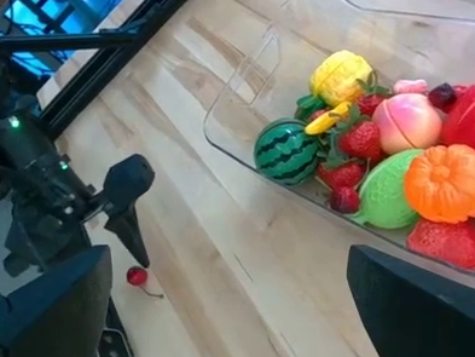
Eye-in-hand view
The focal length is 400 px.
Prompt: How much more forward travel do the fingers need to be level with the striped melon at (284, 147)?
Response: ~24.8 centimetres.

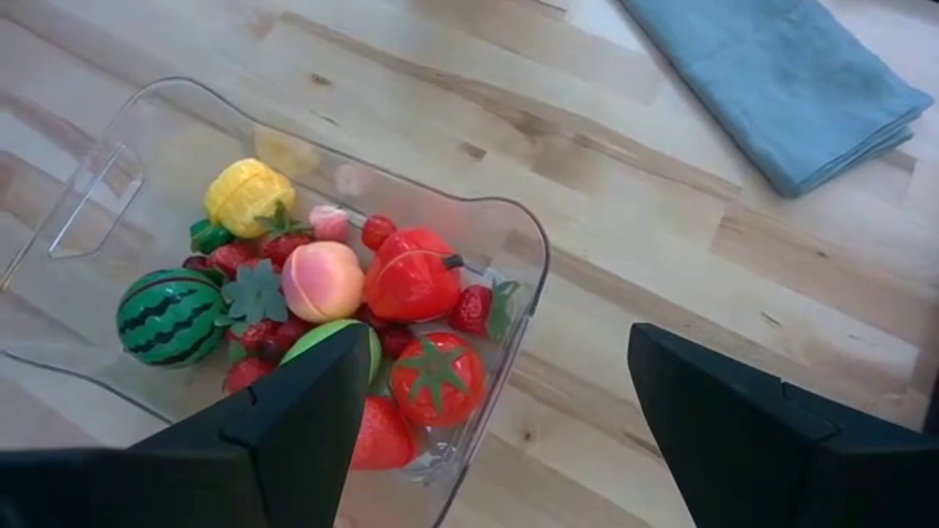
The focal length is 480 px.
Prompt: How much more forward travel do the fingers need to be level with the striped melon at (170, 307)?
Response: ~15.7 centimetres.

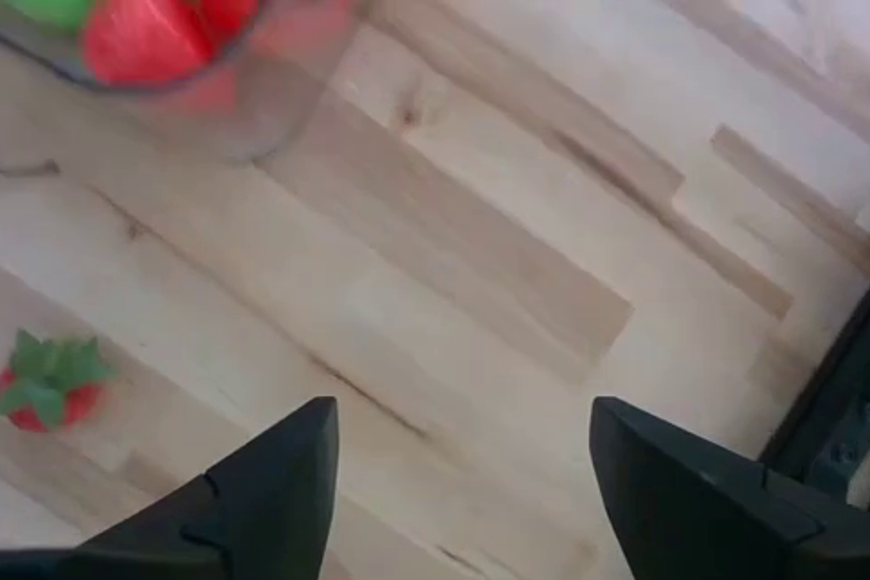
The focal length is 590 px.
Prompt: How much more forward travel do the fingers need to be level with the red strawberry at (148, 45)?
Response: ~11.6 centimetres.

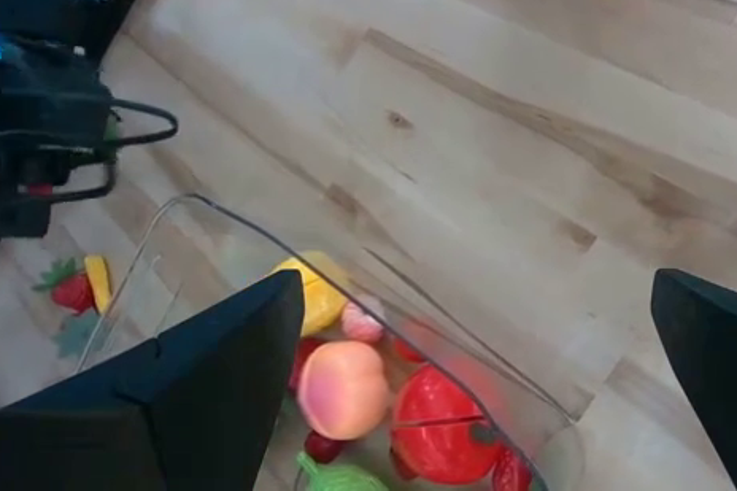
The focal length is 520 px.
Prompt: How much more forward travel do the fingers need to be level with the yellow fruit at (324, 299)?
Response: ~17.1 centimetres.

